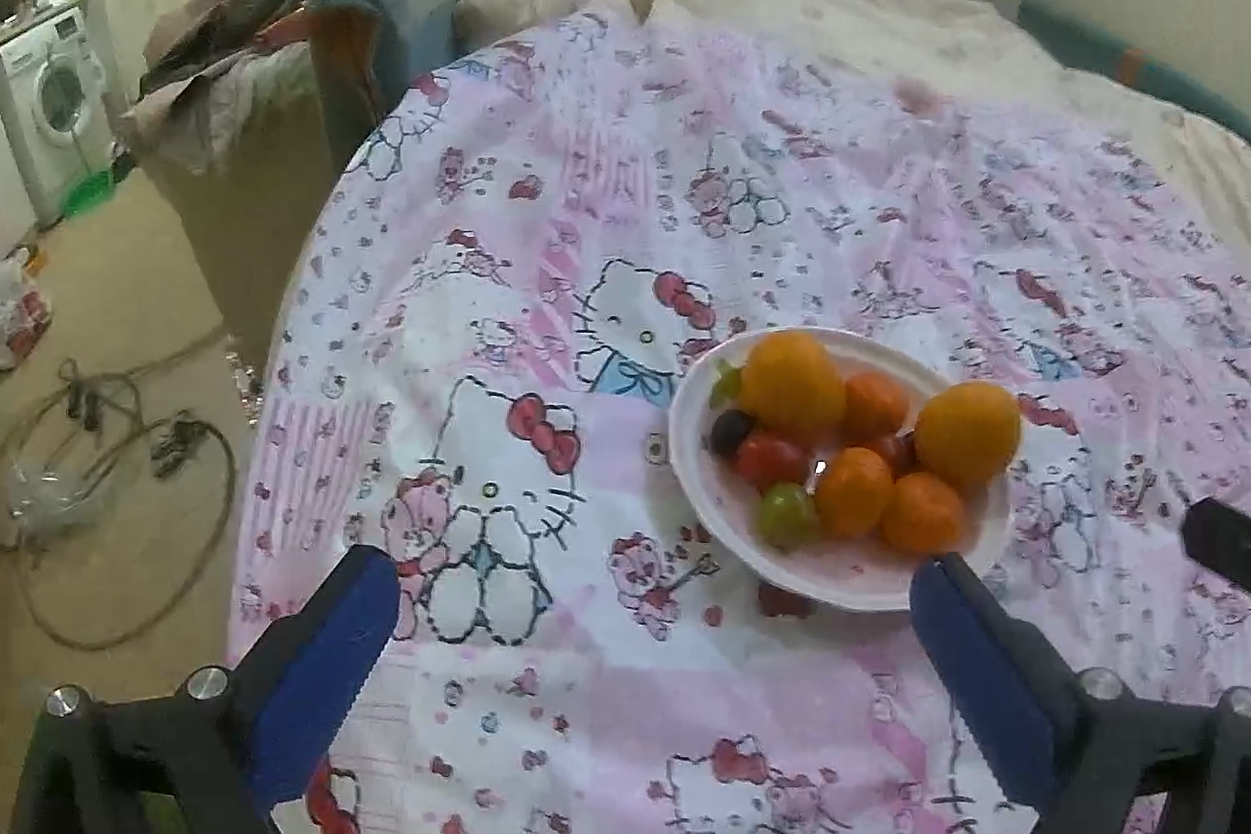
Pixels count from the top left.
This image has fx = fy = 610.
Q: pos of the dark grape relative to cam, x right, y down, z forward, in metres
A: 0.042, 0.027, 0.320
